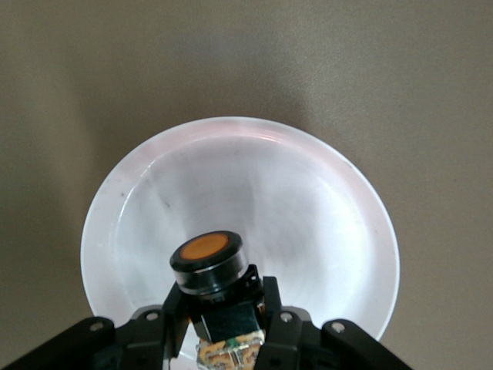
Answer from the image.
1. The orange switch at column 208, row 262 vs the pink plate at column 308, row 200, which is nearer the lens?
orange switch
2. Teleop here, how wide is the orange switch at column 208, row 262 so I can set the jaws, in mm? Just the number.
32
